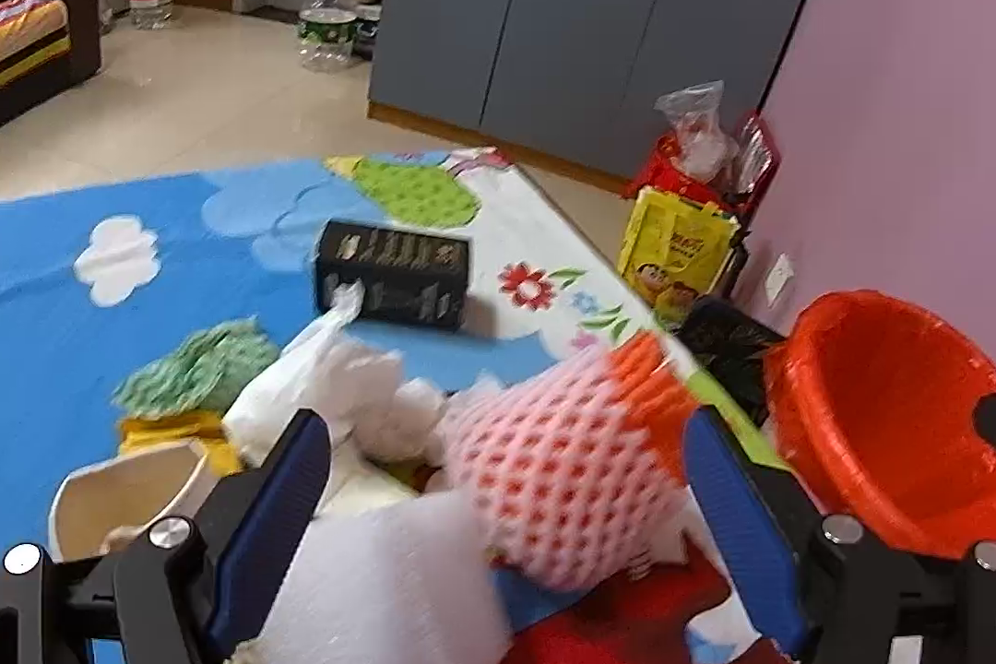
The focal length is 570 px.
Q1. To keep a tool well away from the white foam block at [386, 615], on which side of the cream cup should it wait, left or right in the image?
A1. Left

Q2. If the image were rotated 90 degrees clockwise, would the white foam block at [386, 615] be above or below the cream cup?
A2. Below

